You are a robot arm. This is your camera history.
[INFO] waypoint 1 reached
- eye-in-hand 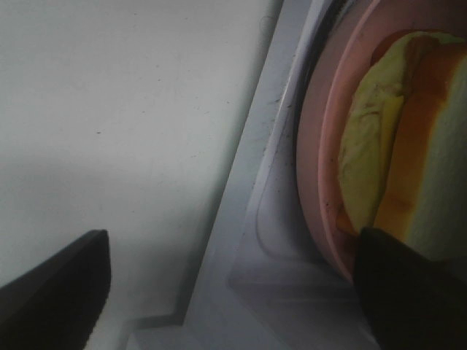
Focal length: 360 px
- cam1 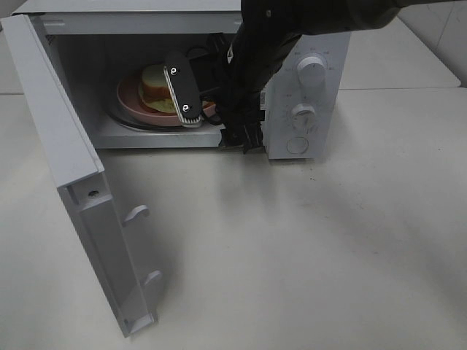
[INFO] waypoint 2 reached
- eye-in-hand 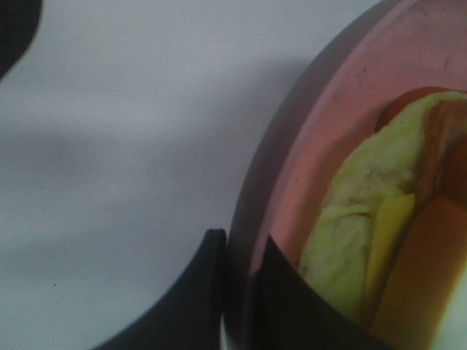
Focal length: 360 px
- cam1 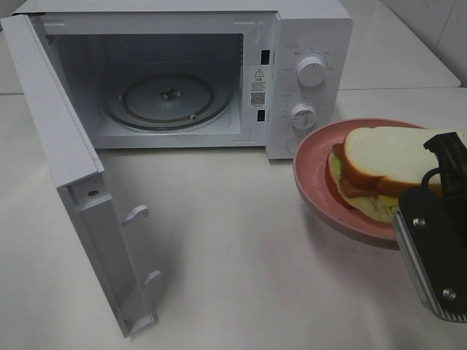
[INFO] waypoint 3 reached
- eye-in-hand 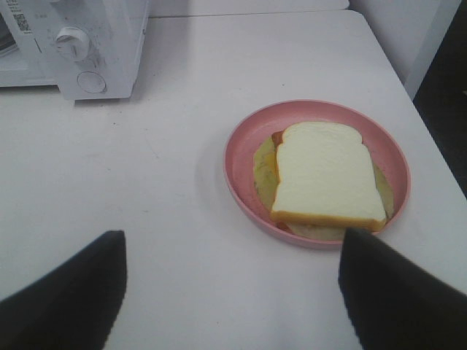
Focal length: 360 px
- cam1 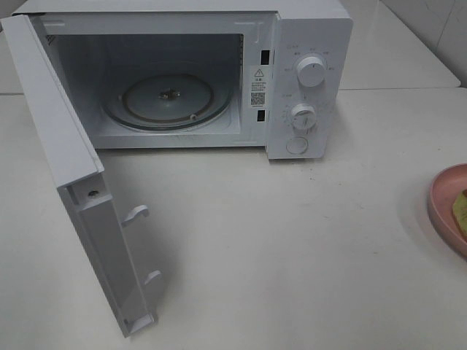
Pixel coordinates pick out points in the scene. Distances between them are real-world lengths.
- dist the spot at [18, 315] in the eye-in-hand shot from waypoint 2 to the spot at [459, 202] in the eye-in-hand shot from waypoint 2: 24.1 centimetres
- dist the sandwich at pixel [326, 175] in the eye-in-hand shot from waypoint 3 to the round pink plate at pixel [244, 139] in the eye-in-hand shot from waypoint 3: 12.6 centimetres
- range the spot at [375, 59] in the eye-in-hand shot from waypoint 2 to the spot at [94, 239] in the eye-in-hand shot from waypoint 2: 19.1 centimetres
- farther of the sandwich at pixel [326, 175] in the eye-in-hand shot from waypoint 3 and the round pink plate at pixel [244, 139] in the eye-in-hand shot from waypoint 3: the round pink plate
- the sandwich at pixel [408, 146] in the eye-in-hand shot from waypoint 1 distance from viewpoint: 21.8 centimetres
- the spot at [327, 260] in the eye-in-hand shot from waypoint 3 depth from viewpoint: 37.3 centimetres
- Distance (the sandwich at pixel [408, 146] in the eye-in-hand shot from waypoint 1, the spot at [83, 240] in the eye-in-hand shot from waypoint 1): 18.8 centimetres
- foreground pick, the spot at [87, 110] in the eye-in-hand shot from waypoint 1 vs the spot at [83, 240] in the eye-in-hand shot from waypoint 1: the spot at [83, 240] in the eye-in-hand shot from waypoint 1
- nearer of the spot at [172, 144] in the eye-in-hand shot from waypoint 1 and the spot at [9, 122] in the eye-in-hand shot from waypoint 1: the spot at [9, 122] in the eye-in-hand shot from waypoint 1
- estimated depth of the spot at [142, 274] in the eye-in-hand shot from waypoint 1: 23.8 centimetres
